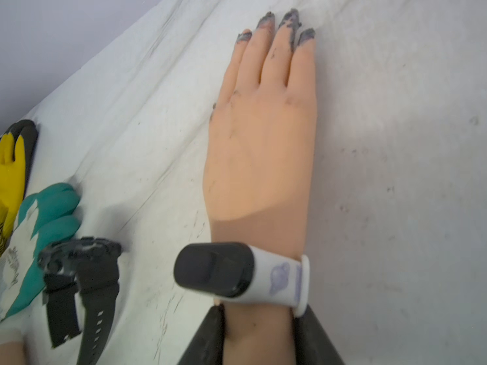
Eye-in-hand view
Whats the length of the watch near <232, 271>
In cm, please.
roughly 5.3 cm
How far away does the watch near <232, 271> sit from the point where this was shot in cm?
roughly 7.1 cm
